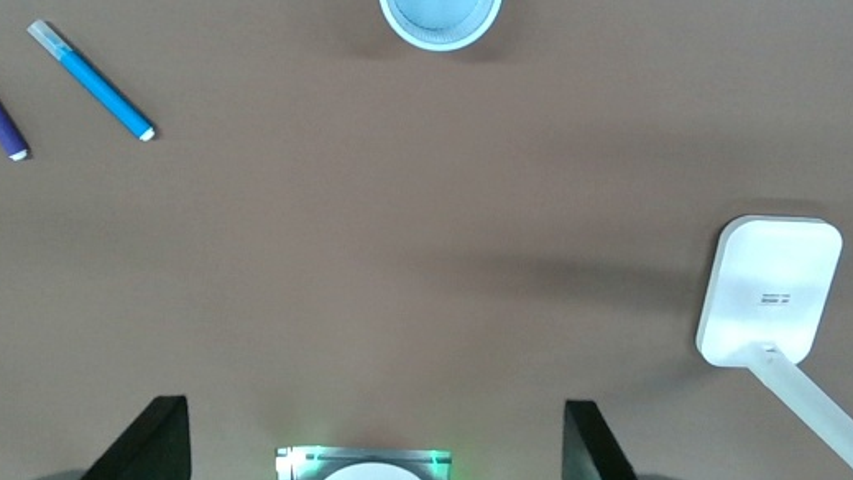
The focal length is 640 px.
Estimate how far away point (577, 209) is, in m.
0.622
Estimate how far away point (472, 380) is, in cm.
68.4
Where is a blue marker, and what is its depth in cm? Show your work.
Pixel: (66, 56)
Endpoints: (32, 23), (150, 137)
Size in pixels = √((150 − 32)² + (137 − 23)²) = 164 px
True size ≈ 13.7 cm
Depth = focal length × true size / size in pixels = 640 × 13.7 / 164 = 53.5 cm
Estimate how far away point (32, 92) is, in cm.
57.0
